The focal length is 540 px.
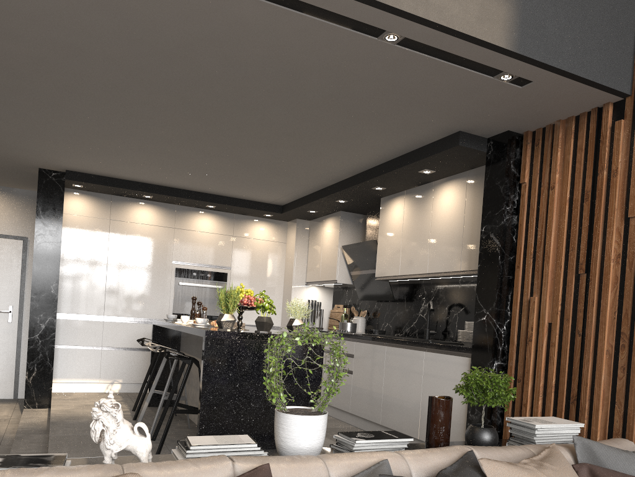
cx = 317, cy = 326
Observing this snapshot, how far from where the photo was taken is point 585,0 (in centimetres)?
285

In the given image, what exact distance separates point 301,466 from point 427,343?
2774 millimetres

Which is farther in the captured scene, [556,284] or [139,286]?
[139,286]

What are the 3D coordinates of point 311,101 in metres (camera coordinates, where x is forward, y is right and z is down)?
(3.43, -0.04, -1.42)

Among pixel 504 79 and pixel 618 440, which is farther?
pixel 504 79

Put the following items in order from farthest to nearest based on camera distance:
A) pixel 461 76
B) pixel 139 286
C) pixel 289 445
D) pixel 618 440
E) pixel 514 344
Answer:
pixel 139 286 → pixel 514 344 → pixel 461 76 → pixel 618 440 → pixel 289 445

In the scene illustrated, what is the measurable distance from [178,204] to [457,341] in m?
3.74

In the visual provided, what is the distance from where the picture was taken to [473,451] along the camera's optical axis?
210 centimetres

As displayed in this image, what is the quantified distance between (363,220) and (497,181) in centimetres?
277

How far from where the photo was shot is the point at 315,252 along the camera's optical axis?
22.4 feet

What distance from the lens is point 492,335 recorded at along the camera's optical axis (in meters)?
3.71

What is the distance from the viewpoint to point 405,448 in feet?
8.38

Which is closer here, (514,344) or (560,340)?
(560,340)

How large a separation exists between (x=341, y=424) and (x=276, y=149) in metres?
2.69

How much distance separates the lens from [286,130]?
4003mm

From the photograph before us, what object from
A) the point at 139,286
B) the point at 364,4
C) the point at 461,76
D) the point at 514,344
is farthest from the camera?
the point at 139,286

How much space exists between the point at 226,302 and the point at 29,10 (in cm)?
200

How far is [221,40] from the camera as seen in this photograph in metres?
2.74

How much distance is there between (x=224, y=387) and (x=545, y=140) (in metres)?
2.69

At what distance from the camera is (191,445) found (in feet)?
6.44

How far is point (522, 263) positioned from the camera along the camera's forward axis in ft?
12.1

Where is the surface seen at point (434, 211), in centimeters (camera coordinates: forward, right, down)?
(470, 101, -100)

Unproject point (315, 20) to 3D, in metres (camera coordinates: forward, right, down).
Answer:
(2.50, -0.01, -1.41)
